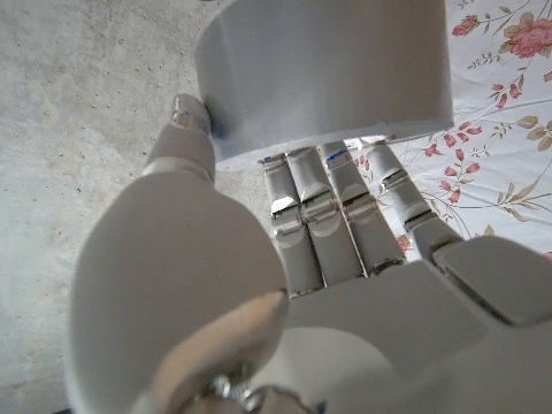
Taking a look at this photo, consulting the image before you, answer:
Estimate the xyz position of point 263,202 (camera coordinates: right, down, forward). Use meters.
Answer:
(-0.050, -0.015, 1.100)

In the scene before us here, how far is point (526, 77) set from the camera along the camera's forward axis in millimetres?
419

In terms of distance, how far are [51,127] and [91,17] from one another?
0.854 ft

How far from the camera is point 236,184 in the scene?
1.000 m

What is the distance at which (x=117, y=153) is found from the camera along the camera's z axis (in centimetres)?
76.9

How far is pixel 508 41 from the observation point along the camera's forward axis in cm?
44.5

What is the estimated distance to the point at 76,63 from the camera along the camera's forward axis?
0.647 metres

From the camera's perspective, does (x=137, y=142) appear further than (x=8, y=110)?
Yes

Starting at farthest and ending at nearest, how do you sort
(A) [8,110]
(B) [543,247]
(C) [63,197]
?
1. (C) [63,197]
2. (A) [8,110]
3. (B) [543,247]

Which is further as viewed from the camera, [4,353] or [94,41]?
[4,353]

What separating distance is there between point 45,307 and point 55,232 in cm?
24.6

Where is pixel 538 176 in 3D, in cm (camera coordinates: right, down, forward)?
(42.1, -4.5, 39.0)

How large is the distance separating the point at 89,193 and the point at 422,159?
0.892 m

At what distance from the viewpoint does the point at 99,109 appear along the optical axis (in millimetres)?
706

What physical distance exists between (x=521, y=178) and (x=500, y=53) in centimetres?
21.9

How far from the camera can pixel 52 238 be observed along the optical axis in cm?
76.9

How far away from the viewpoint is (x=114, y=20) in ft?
2.138

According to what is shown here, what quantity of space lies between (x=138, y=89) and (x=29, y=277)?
0.594 metres

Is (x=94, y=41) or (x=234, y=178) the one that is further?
(x=234, y=178)

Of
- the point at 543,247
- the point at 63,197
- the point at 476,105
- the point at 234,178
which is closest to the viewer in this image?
the point at 543,247

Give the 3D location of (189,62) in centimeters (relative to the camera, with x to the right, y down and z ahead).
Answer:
(-25.3, -38.9, 77.4)

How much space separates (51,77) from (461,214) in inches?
36.98

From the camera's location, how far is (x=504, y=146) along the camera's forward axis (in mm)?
430
